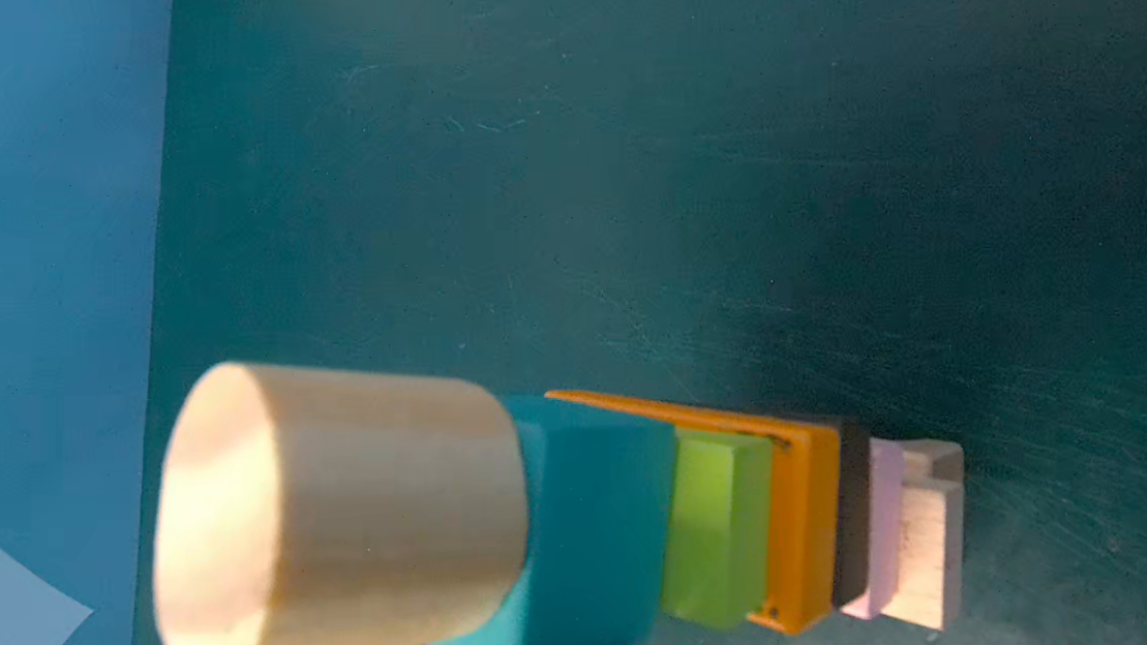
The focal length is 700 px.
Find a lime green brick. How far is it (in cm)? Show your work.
Pixel: (714, 563)
Opposite edges: (670, 525), (767, 534)
Size in pixels = sqrt((767 - 670)^2 + (534 - 525)^2) = 97 px
True size ≈ 1.5 cm
Depth = focal length * true size / size in pixels = 700 * 1.5 / 97 = 10.8 cm
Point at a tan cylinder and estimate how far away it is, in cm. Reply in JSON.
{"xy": [341, 486], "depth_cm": 6.7}
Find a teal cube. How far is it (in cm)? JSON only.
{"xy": [576, 610], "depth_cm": 8.9}
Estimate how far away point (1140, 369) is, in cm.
14.9
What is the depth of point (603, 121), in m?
0.25
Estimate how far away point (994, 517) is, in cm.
16.5
